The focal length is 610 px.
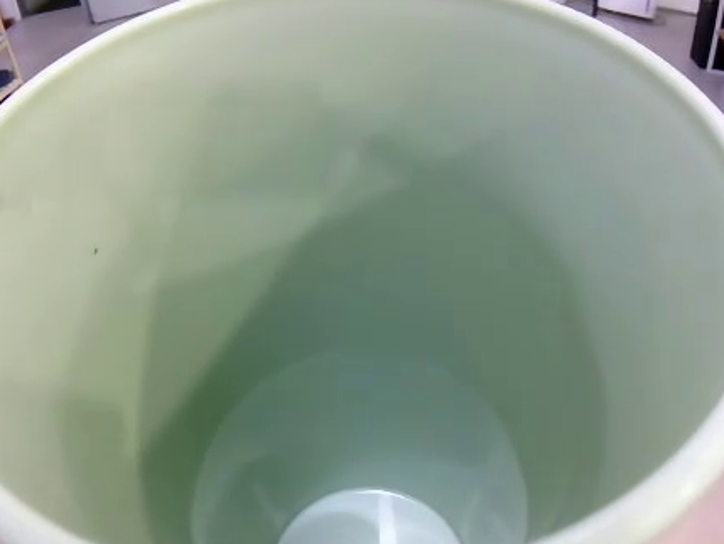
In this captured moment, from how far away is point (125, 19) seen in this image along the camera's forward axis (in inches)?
142.32

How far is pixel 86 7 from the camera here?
356.8 centimetres

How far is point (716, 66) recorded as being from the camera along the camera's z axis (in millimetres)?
2654

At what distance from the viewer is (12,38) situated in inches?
146.18

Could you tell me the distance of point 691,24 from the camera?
3.106 m

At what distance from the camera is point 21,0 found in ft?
13.072
